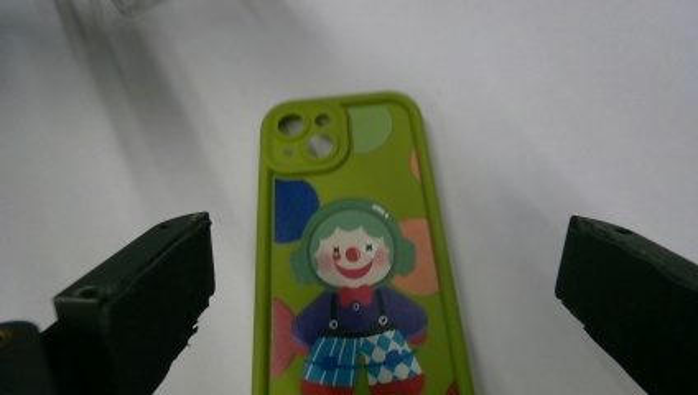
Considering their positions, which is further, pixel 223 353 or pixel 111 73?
pixel 111 73

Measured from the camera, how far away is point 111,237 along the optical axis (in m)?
0.166

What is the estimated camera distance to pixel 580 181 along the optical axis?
0.159 m

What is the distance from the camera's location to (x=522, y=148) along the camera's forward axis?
0.168 m

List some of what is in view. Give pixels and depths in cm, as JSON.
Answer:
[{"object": "case", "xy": [354, 264], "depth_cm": 14.1}]

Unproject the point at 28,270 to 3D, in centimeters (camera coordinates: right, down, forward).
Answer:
(-14.6, 3.4, 16.2)

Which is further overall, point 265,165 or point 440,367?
point 265,165

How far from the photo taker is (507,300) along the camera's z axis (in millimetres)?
141

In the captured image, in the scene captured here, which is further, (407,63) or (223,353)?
(407,63)

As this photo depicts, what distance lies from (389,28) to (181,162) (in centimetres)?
13.7

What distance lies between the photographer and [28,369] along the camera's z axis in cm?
4.6

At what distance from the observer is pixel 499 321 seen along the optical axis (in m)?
0.138

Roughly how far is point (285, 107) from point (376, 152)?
5.0cm

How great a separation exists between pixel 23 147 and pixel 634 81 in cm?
32.2

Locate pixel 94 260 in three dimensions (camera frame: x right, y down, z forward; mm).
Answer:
(-116, 29, 162)

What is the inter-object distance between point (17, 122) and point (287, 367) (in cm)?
20.7

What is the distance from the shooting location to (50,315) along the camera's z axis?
0.500 ft

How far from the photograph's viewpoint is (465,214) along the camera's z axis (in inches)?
6.18
